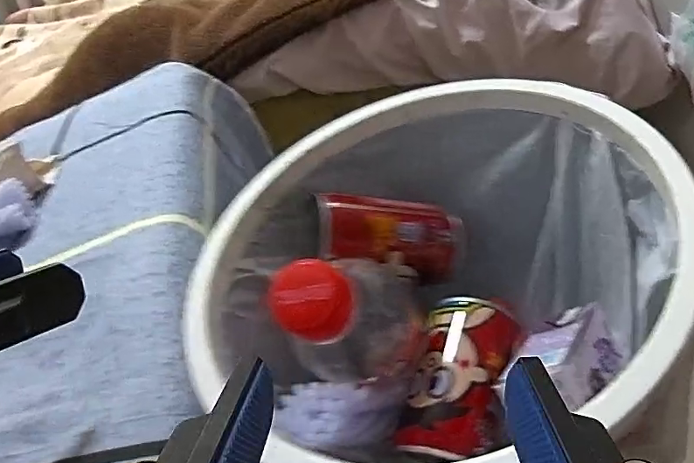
To reach the white round trash bin @ column 669, row 174, the red cap @ column 312, row 298 would have to move horizontally in the image, toward the right.
To reach the cartoon can @ column 459, row 375, the red cap @ column 312, row 298 would have to move horizontally in the image, toward the right.
The red cap @ column 312, row 298 sits, compared with the purple juice carton @ column 577, row 349, to the left in the photo.
The red cap @ column 312, row 298 is the target; the vertical direction the cartoon can @ column 459, row 375 needs to travel in the image is up.
The red can @ column 389, row 231, when compared with the white round trash bin @ column 669, row 174 in the photo, sits on the left.
